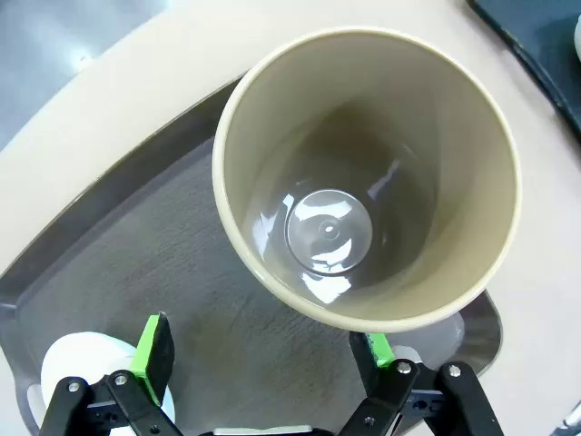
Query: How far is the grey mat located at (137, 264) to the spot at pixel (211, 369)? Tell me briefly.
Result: Roughly 10.0 centimeters in a straight line.
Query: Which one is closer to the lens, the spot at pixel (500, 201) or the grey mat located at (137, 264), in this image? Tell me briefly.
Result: The spot at pixel (500, 201) is the nearer one.
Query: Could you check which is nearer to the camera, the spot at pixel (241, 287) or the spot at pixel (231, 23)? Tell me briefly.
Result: The nearer one is the spot at pixel (241, 287).
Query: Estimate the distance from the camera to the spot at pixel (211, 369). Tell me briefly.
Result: Somewhere near 23.0 centimeters.
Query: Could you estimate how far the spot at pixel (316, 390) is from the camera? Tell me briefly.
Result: The spot at pixel (316, 390) sits about 22.4 centimeters away.
